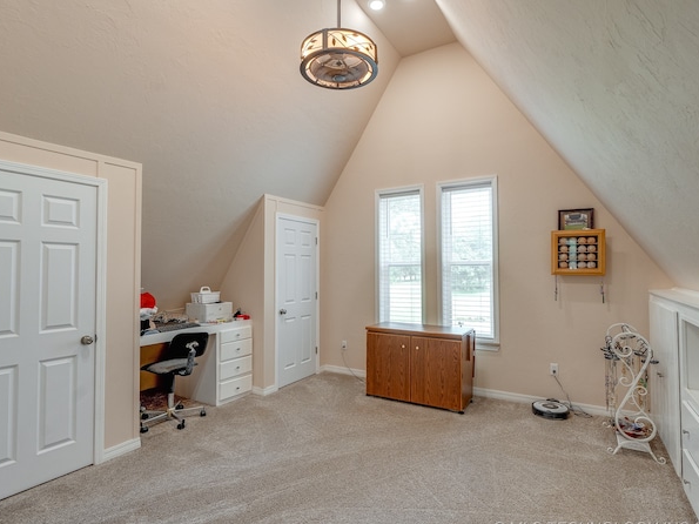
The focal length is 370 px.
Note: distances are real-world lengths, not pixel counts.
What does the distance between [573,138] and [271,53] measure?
246 cm

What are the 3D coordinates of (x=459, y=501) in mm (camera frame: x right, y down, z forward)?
(678, 1463, 2250)

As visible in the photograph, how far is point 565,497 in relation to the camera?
2257 millimetres

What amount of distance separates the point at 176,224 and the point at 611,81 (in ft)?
11.7

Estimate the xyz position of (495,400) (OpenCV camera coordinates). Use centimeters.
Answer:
(156, 148, 393)

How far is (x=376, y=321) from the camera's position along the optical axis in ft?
15.4

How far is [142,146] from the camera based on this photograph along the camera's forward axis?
9.74 ft

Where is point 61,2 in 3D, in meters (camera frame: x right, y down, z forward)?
(-1.60, -1.44, 2.12)

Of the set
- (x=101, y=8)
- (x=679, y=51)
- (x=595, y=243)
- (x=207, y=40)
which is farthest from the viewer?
(x=595, y=243)

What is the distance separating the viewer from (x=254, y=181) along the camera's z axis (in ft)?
13.1

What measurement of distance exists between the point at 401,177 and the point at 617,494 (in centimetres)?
353

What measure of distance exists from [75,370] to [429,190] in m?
3.71

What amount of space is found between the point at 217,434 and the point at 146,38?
3.06 m

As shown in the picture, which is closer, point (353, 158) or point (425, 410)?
point (425, 410)

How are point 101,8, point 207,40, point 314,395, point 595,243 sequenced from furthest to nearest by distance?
1. point 314,395
2. point 595,243
3. point 207,40
4. point 101,8

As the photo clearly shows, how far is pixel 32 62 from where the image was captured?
2231 mm

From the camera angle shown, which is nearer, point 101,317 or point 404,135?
point 101,317

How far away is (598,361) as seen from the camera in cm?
350

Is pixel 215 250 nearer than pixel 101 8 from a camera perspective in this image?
No

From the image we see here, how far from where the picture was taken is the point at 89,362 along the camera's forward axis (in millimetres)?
2729

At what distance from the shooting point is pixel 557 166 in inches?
145

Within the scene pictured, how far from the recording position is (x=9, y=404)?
2377 mm

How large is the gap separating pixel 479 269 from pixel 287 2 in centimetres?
313
